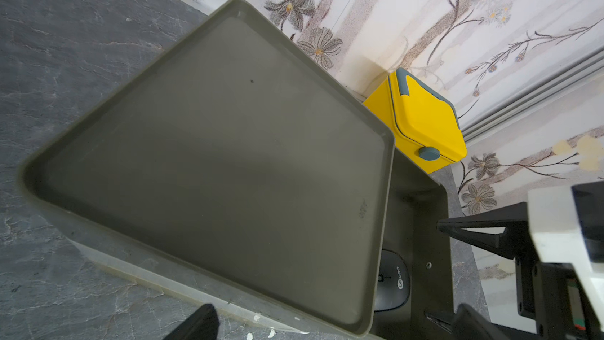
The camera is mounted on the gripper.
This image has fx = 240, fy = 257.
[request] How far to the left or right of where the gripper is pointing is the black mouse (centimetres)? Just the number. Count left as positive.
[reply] -6.2
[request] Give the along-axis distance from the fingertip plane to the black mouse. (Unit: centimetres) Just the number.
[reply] 11.8
